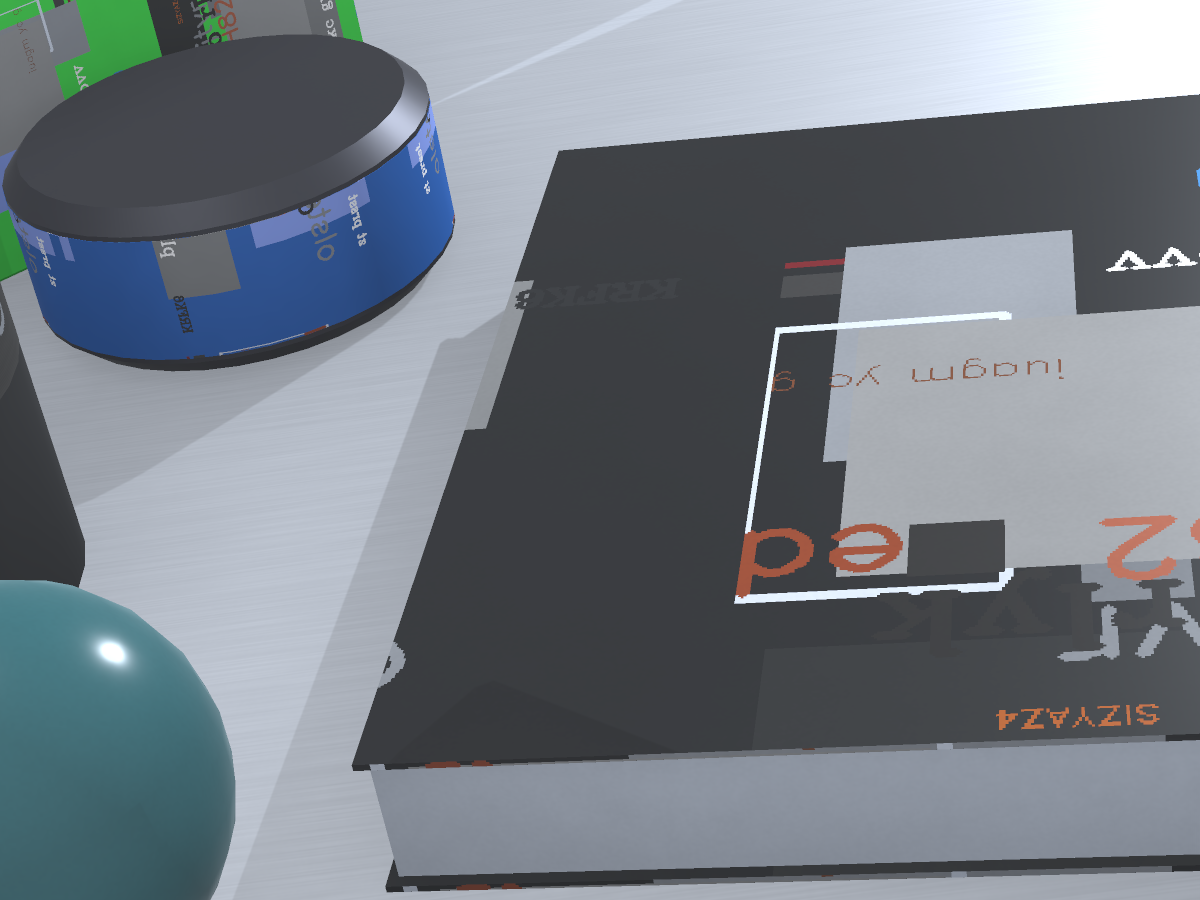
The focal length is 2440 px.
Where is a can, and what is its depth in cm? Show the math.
Pixel: (231, 201)
Edges: (23, 255), (440, 151)
Size in pixels = sqrt((440 - 23)**2 + (255 - 151)**2) = 430 px
Real size ~ 8.2 cm
Distance from the camera = focal length * real size / size in pixels = 2440 * 8.2 / 430 = 46.5 cm
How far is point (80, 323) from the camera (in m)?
0.465
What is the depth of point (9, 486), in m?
0.384
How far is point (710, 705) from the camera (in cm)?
31.7
